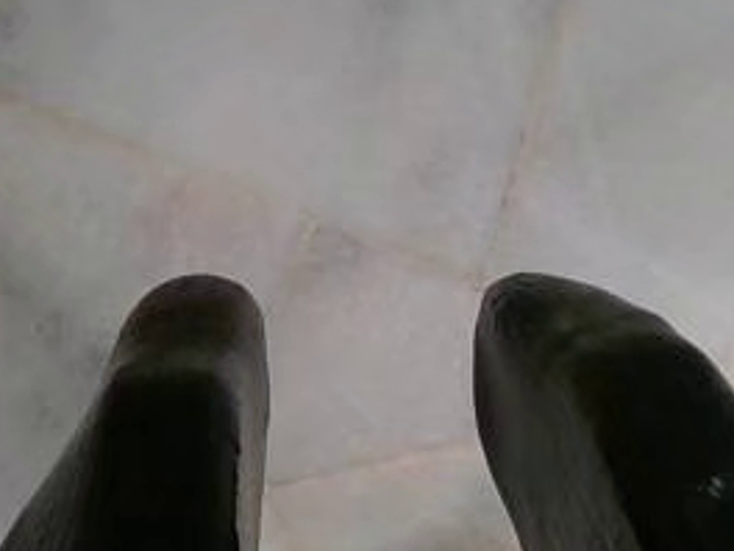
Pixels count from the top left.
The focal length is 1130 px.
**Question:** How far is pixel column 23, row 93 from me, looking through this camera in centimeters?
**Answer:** 70.8 cm

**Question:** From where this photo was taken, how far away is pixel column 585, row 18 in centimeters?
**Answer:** 70.2 cm

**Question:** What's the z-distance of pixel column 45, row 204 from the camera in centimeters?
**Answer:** 69.3 cm

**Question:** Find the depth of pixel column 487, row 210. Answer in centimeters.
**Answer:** 68.2 cm

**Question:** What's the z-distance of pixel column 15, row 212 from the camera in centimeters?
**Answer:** 69.3 cm

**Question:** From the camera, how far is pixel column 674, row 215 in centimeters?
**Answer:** 67.6 cm

